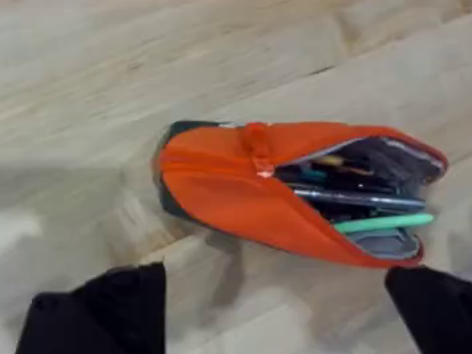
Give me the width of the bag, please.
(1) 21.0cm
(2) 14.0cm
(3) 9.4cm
(3)
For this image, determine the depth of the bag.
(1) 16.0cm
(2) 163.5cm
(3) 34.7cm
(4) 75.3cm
(3)
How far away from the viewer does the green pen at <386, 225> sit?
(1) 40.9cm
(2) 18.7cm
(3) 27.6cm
(1)
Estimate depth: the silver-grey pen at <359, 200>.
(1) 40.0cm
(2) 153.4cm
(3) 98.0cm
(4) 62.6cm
(1)
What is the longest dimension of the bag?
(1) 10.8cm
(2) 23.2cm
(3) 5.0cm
(2)
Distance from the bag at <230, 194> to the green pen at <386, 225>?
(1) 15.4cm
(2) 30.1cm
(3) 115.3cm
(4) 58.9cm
(1)
